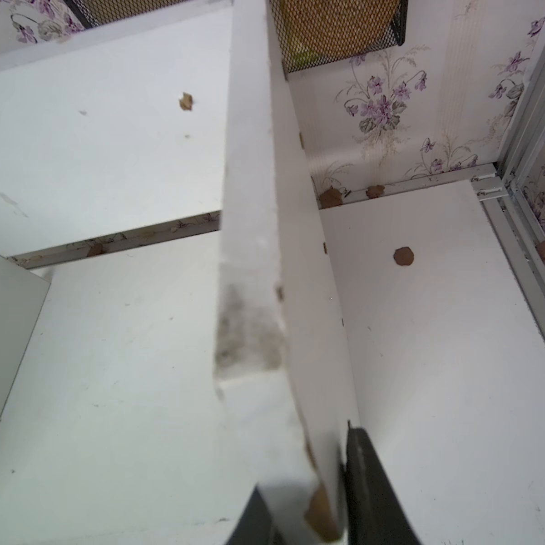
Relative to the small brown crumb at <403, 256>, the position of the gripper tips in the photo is lower.
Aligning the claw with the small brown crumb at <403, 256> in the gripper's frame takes 5.0 inches to the right and 3.8 inches down.
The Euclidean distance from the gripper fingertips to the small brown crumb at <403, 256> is 15.3 inches.
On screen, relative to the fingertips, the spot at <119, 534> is lower.
